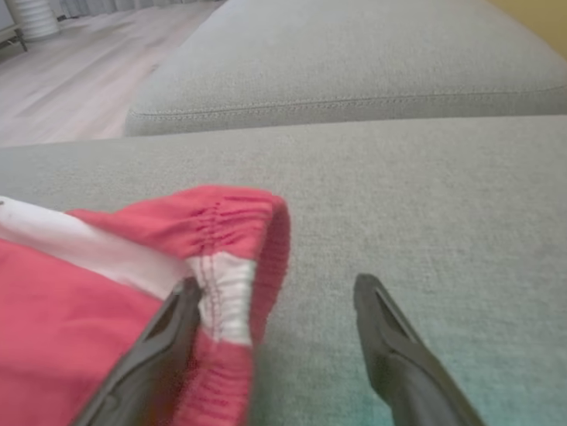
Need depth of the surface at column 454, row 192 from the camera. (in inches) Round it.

Approximately 7 inches.

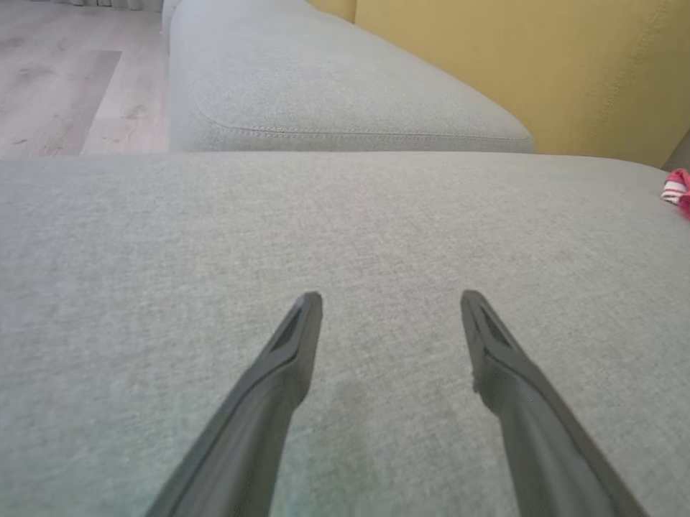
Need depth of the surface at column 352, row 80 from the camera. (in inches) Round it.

Approximately 20 inches.

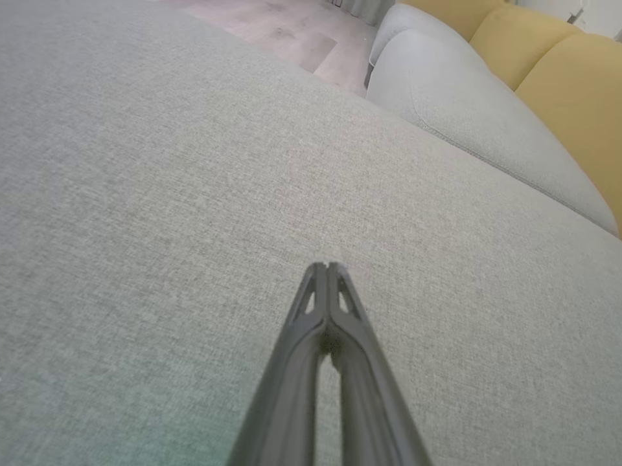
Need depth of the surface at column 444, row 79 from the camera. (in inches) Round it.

Approximately 30 inches.

